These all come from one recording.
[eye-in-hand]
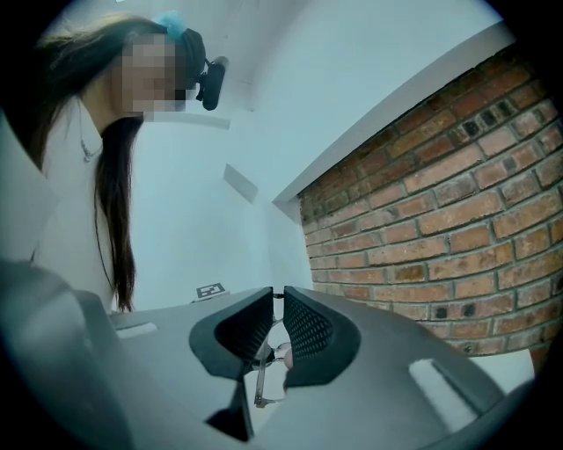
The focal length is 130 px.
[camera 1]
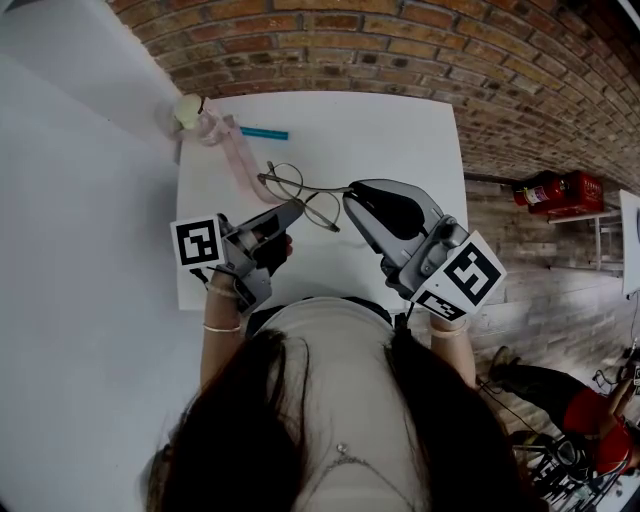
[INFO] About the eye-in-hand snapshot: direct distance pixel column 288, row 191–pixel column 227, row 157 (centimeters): 45.7
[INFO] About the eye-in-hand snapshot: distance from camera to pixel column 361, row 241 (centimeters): 41.8
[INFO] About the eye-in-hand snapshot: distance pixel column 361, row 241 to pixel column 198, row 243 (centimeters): 68.0
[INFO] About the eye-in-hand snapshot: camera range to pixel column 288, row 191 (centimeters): 60.0
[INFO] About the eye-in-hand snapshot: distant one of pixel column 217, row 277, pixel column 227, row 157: pixel column 227, row 157
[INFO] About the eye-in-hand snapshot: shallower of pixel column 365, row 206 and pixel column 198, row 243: pixel column 365, row 206
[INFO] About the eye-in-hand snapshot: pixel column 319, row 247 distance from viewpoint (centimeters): 59.7
